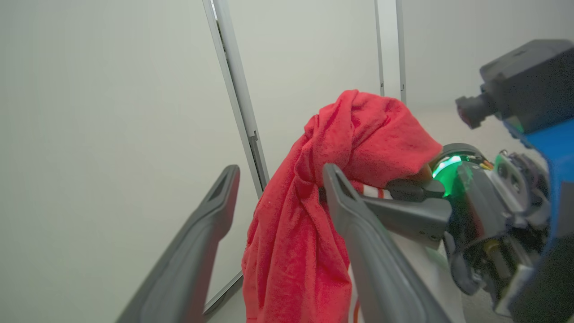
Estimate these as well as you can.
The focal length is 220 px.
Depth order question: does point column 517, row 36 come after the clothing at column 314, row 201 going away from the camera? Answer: Yes
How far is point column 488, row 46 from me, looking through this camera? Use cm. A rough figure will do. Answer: Approximately 84 cm.
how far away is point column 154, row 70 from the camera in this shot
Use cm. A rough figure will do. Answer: Close to 51 cm.
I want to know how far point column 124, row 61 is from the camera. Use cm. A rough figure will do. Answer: About 46 cm from the camera.
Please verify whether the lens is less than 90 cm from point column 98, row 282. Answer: Yes
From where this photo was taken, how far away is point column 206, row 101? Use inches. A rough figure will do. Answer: It's about 24 in away.
